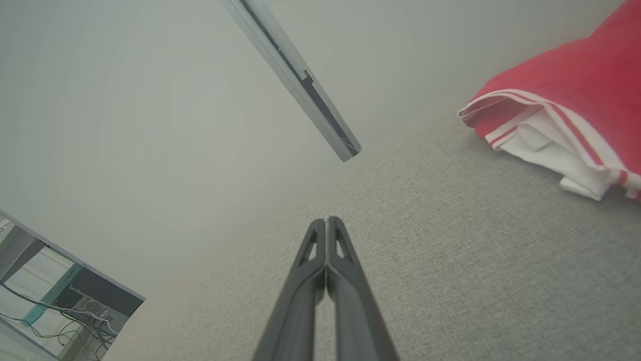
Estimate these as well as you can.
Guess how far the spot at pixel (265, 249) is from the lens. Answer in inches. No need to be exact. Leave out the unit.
14
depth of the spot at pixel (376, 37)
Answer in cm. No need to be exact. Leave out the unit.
62
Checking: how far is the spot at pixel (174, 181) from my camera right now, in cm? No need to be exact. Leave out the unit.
76
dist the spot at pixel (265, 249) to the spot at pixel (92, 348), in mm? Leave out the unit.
1520
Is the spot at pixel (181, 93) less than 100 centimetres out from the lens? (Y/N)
Y
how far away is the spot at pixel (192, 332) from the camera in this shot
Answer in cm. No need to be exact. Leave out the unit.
32
